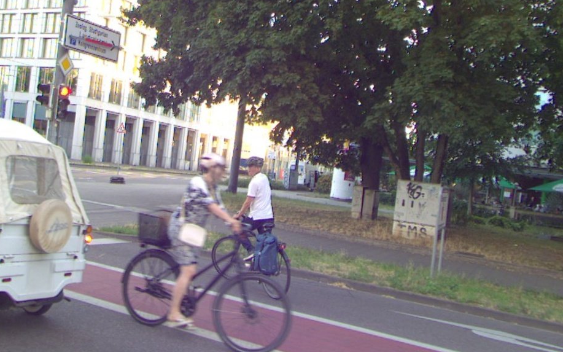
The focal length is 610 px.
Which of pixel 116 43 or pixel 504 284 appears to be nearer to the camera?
pixel 504 284

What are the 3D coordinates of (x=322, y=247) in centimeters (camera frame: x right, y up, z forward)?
(90, -161, 1451)

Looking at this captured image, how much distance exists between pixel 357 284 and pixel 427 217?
690 cm

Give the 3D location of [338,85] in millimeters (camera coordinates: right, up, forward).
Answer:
(1771, 2851, 20276)

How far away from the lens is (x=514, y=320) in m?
9.62

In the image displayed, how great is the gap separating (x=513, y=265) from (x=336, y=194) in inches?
919

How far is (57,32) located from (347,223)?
5937 centimetres

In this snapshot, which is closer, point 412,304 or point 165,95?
point 412,304

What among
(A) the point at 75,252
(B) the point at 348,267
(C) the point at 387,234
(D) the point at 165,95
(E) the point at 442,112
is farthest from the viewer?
(D) the point at 165,95

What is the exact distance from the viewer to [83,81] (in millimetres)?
66303

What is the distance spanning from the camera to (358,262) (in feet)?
42.4

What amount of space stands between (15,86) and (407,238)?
65790mm

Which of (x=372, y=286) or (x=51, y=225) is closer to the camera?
(x=51, y=225)

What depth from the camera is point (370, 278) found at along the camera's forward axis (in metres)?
10.9

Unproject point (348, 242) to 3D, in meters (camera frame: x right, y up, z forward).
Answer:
(1.70, -1.70, 16.46)

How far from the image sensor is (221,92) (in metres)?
18.5

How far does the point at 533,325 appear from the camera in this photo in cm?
954

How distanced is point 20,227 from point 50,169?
2.32 ft

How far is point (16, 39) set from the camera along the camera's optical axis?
70672 millimetres

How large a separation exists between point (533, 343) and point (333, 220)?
1168 cm

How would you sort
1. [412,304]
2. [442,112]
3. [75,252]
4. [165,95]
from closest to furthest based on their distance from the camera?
[75,252], [412,304], [442,112], [165,95]

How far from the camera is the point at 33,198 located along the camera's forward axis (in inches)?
207

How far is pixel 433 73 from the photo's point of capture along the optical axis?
532 inches
